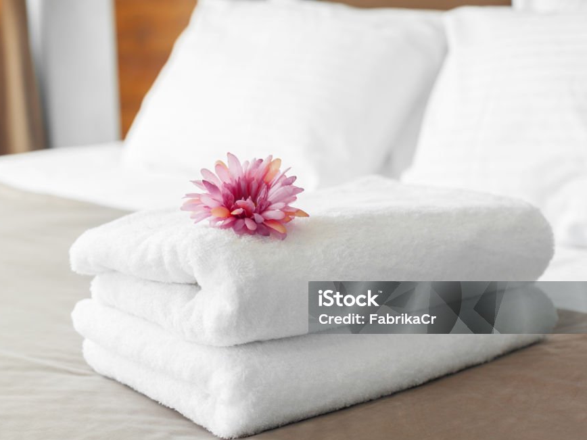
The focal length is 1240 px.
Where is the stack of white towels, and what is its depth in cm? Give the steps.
Location: (257, 301)
Edges: (84, 336), (552, 253)
Apparent span = sqrt((552 - 84)^2 + (336 - 253)^2) = 475 px
Physical span: about 36.8 cm
Distance from the camera = focal length * physical span / apparent span = 1240 * 36.8 / 475 = 96.1 cm
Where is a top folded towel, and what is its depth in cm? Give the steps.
Location: (313, 253)
Edges: (77, 270), (548, 226)
Apparent span = sqrt((548 - 77)^2 + (270 - 226)^2) = 473 px
Physical span: about 37.3 cm
Distance from the camera = focal length * physical span / apparent span = 1240 * 37.3 / 473 = 97.8 cm
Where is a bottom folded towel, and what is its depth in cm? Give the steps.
Location: (270, 369)
Edges: (86, 358), (539, 338)
Apparent span = sqrt((539 - 86)^2 + (358 - 338)^2) = 453 px
Physical span: about 34.7 cm
Distance from the camera = focal length * physical span / apparent span = 1240 * 34.7 / 453 = 95.0 cm
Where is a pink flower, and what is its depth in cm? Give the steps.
Location: (245, 198)
Edges: (186, 195), (306, 213)
Apparent span = sqrt((306 - 186)^2 + (213 - 195)^2) = 121 px
Physical span: about 9.3 cm
Distance from the camera = focal length * physical span / apparent span = 1240 * 9.3 / 121 = 95.3 cm
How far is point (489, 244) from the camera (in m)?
1.046
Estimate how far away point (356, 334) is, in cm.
96.8
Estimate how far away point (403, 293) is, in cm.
98.9
